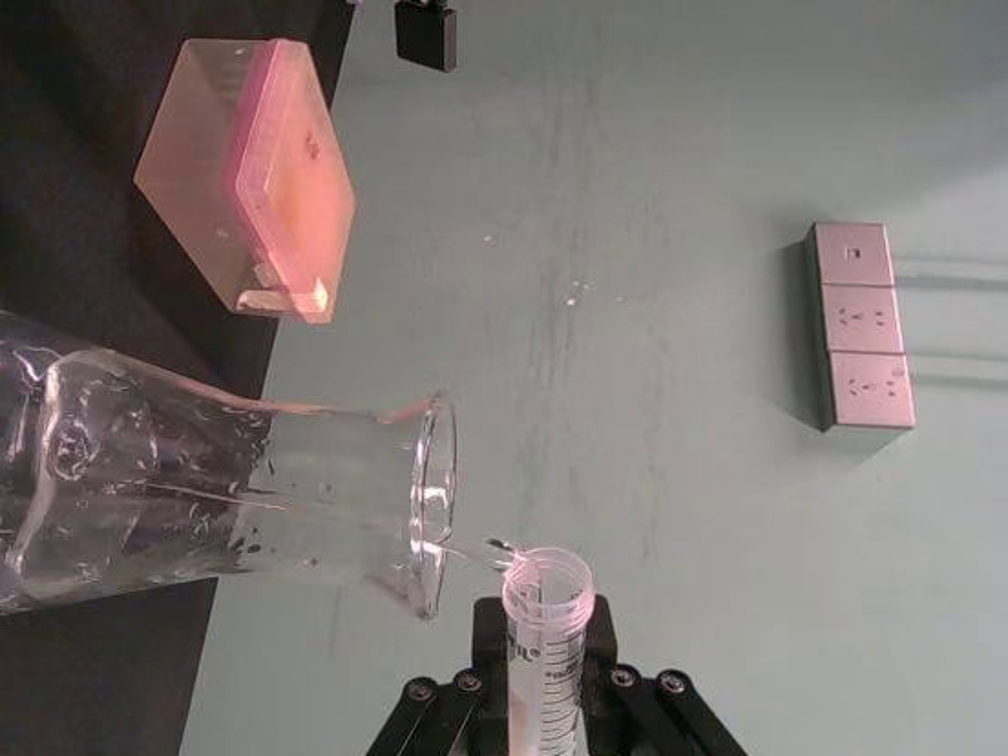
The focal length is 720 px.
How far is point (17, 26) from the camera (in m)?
0.220
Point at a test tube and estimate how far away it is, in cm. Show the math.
Pixel: (550, 594)
Edges: (508, 656), (583, 656)
Size in pixels = 583 - 508 = 75 px
Real size ≈ 1.5 cm
Distance = focal length * real size / size in pixels = 720 * 1.5 / 75 = 14.4 cm
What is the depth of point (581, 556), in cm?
73.3
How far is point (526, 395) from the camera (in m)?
0.801
